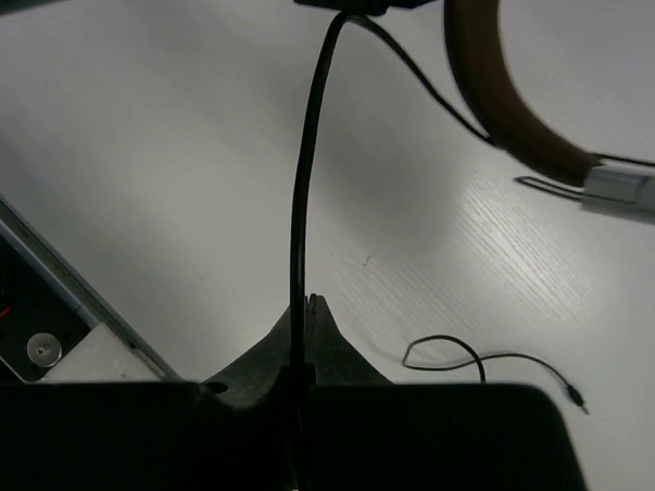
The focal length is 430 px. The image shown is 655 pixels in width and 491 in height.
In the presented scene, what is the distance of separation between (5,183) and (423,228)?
35.7 cm

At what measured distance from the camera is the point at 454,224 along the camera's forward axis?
0.36 meters

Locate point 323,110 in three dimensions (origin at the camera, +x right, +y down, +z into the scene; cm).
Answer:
(-0.4, -11.2, 35.7)

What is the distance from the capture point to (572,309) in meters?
0.36

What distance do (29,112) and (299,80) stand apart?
23.0 centimetres

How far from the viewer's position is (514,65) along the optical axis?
1.160 feet

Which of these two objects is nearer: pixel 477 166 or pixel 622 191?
pixel 622 191

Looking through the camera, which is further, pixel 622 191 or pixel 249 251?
pixel 249 251

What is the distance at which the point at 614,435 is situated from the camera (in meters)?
0.37

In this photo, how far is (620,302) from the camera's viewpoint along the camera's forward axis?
363 millimetres

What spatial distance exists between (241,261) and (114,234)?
0.11 meters

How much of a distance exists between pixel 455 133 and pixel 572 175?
0.702 feet

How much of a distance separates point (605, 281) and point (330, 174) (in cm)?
25.0

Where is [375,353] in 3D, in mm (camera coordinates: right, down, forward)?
(41, 93, 368)

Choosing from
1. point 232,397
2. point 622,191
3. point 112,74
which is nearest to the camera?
point 232,397

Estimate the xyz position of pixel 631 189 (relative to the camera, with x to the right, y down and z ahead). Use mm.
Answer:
(102, -19, 143)

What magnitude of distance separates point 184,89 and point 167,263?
0.15m

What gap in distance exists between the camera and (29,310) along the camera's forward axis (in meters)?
0.36

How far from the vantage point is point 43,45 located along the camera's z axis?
14.00 inches

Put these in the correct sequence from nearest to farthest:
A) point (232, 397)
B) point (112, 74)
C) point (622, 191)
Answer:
point (232, 397)
point (622, 191)
point (112, 74)

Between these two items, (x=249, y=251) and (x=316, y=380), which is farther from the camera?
(x=249, y=251)

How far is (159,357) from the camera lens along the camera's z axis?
369 millimetres

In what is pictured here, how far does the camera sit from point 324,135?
0.36m
